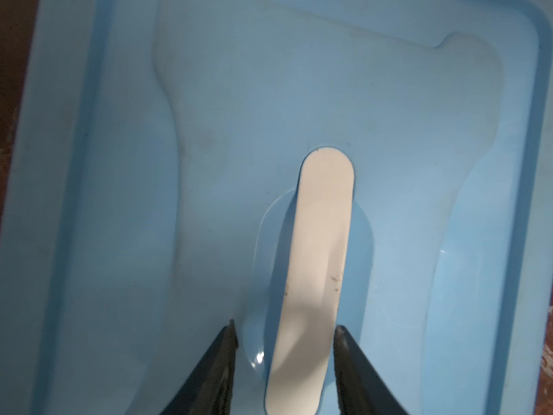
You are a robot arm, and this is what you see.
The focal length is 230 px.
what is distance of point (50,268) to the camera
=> 9.2cm
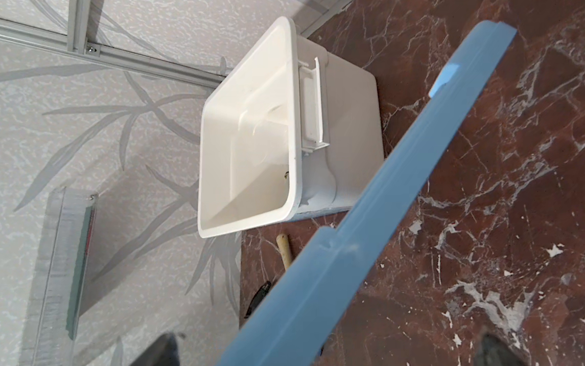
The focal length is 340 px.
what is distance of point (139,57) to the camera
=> 85.2cm
